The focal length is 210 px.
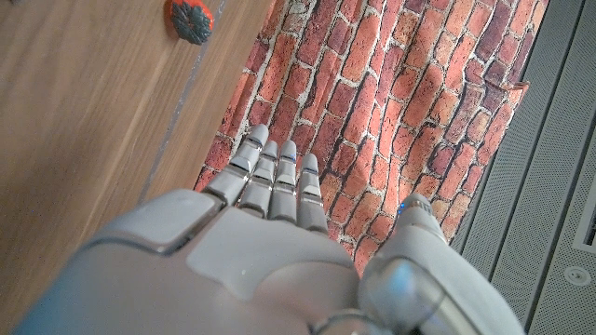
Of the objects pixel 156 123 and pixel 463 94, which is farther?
pixel 463 94

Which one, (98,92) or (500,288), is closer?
(98,92)

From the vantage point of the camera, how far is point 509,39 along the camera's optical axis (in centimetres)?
68.9

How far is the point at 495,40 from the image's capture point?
683mm

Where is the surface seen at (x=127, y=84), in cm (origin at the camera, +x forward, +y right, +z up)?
(20.1, -17.0, 8.1)

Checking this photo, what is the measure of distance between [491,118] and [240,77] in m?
0.804

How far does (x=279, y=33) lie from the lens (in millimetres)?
598

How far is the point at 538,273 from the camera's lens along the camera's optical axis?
3.316 feet

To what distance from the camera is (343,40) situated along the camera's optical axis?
596 mm

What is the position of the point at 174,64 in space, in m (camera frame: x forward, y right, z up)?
(0.263, -0.162, 0.129)

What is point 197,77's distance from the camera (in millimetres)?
337

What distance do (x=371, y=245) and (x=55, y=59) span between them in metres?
0.775

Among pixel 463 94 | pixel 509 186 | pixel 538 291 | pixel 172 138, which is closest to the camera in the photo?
pixel 172 138

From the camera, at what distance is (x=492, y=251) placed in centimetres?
121.5

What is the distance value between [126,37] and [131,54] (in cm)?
1.5

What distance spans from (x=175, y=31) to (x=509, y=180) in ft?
5.803

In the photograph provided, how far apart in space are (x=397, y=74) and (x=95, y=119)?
74.6 cm

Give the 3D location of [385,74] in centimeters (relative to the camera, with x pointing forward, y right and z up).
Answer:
(66.5, 26.8, 29.7)

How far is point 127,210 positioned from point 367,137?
580 mm

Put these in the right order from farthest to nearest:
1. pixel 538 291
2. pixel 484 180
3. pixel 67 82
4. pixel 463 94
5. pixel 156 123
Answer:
pixel 484 180 → pixel 538 291 → pixel 463 94 → pixel 156 123 → pixel 67 82

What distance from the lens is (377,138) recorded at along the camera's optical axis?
65.7cm

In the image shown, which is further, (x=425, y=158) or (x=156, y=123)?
(x=425, y=158)

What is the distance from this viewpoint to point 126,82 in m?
0.199
